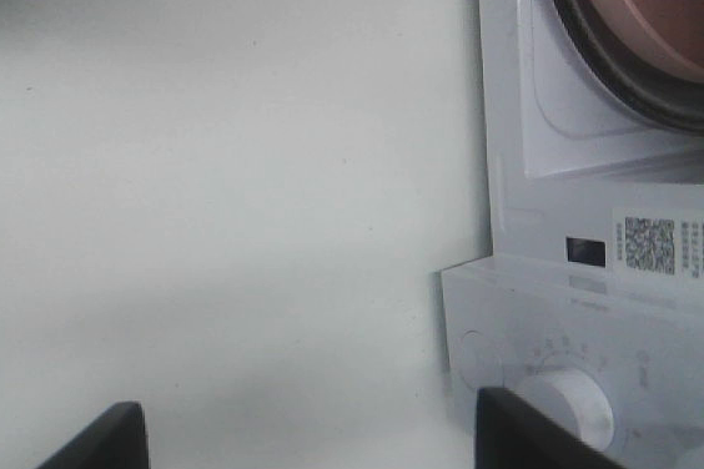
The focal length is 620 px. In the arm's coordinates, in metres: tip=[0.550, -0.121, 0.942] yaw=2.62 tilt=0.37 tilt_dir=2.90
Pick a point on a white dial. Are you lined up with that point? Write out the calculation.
White dial: pixel (566, 408)
Spot straight below the gripper: (152, 240)
Gap right in the picture ≈ 0.138 m
Gap up in the picture ≈ -0.051 m
Picture right, in the arm's axes = (cos(yaw), sin(yaw)) = (cos(2.62), sin(2.62)) = (-0.867, 0.498)
Picture up, in the arm's axes = (-sin(yaw), cos(yaw)) = (-0.498, -0.867)
Move = gap right × picture right + gap up × picture up = 0.138 × (-0.867, 0.498) + (-0.051) × (-0.498, -0.867) = (-0.094, 0.113) m
Goal = tip + move = (0.550, -0.121) + (-0.094, 0.113) = (0.456, -0.008) m
Length of the move = √((-0.094)² + 0.113²) = 0.147 m
Lined up (within 0.02 m)? 0.147 ≥ 0.02, so no
